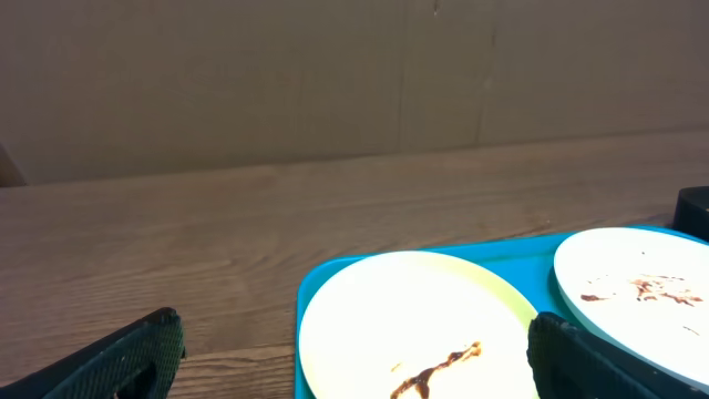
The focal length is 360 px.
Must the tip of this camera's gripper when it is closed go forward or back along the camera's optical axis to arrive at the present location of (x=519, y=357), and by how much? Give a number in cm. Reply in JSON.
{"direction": "forward", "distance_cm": 17.0}

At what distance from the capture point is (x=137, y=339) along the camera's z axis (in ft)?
0.252

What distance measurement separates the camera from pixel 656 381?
6.1 centimetres

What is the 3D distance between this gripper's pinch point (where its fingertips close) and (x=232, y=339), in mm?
243

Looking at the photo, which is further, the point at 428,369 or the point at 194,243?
the point at 194,243

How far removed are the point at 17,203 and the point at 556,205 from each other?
762mm

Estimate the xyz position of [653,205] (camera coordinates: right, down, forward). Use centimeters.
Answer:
(38.0, 0.6, 45.5)

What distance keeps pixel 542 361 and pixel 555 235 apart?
33.9 cm

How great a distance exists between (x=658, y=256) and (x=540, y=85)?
35.6 centimetres

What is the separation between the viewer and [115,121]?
560mm

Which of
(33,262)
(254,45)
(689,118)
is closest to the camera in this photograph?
(33,262)

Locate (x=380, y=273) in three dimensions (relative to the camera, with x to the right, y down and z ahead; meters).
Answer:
(0.023, 0.069, 0.344)

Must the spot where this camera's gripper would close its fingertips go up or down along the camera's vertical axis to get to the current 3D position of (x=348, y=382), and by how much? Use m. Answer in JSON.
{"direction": "down", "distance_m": 0.096}

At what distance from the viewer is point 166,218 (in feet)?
1.549

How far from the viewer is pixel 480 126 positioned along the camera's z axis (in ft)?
2.066

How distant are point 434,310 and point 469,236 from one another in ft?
0.428

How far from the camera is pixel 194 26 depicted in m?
0.501

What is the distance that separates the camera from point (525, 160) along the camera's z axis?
0.591 meters

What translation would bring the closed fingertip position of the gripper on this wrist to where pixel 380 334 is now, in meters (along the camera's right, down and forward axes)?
(0.021, 0.075, 0.196)

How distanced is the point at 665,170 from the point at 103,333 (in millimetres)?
741

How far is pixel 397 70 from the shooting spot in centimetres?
56.2

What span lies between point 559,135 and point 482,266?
432 mm

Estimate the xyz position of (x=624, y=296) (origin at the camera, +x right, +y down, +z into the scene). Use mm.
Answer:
(237, 85, 315)

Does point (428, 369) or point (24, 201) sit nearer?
point (428, 369)

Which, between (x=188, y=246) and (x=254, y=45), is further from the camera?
(x=254, y=45)

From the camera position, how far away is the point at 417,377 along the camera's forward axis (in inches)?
10.13

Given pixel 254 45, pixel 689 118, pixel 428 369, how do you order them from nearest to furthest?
pixel 428 369 < pixel 254 45 < pixel 689 118
